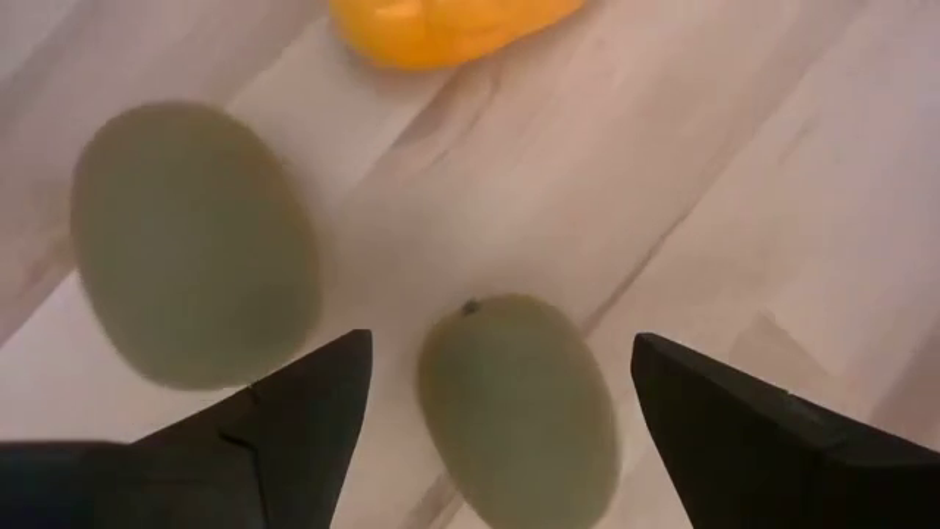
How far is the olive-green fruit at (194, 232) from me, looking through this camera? 10.8 centimeters
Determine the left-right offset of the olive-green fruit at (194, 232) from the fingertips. 7.2 centimeters to the left
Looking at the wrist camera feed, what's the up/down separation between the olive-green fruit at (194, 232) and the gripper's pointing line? 2.5 centimeters up
